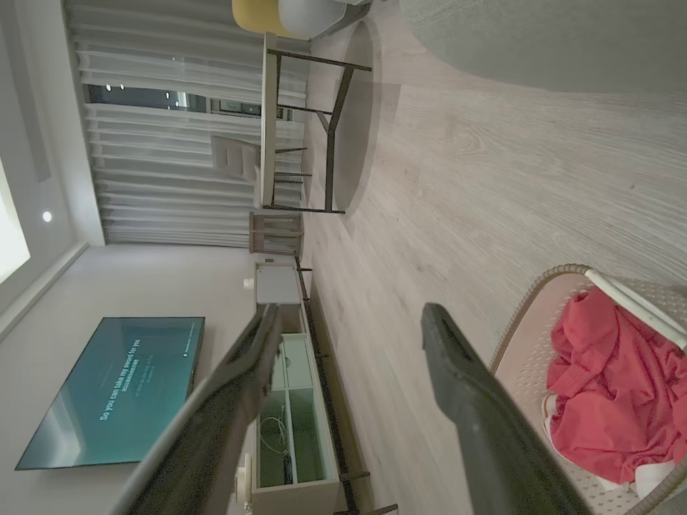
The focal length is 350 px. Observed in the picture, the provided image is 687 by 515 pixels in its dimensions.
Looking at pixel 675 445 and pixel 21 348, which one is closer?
pixel 675 445

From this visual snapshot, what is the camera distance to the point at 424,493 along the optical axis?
1053 mm

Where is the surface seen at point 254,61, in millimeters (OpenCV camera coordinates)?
(-919, -2022, 3646)

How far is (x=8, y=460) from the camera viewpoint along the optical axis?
6.380 ft

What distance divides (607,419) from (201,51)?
426.5cm

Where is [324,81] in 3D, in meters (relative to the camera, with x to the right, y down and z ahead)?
(-0.147, -1.382, 2.764)

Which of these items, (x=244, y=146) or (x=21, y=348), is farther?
(x=244, y=146)

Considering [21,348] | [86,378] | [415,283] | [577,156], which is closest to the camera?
[577,156]

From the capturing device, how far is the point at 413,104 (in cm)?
115.1

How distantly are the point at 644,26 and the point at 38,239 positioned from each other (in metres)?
4.559

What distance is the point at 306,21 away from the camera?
5.843ft

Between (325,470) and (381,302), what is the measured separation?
2.885ft

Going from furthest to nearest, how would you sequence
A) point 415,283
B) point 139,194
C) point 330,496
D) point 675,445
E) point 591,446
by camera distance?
1. point 139,194
2. point 330,496
3. point 415,283
4. point 591,446
5. point 675,445

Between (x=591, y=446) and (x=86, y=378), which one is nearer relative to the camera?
(x=591, y=446)

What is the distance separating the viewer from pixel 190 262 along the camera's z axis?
4006 mm

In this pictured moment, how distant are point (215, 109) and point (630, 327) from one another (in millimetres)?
4194

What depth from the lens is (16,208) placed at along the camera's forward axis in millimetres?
3187

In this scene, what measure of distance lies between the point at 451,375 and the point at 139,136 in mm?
4535

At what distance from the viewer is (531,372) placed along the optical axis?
1.701ft

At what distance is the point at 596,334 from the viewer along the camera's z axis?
419 millimetres

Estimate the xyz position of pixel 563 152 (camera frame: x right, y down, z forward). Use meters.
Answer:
(0.361, -0.172, 0.571)

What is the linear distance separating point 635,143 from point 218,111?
4076mm

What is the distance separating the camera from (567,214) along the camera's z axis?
22.25 inches
